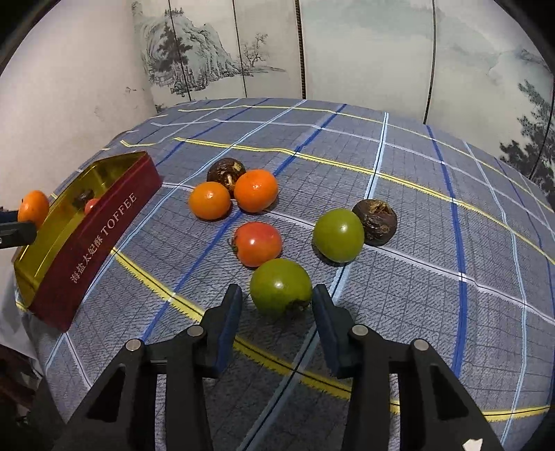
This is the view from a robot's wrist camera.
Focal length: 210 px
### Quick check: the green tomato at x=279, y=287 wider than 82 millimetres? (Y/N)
N

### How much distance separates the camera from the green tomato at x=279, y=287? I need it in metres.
The depth is 0.108 metres.

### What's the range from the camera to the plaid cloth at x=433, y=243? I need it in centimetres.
The camera is 15.3 centimetres from the plaid cloth at x=433, y=243.

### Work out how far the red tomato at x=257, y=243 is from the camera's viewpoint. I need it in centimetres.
14.1 centimetres, roughly.

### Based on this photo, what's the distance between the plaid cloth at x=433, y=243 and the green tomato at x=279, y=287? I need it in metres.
~0.148 metres

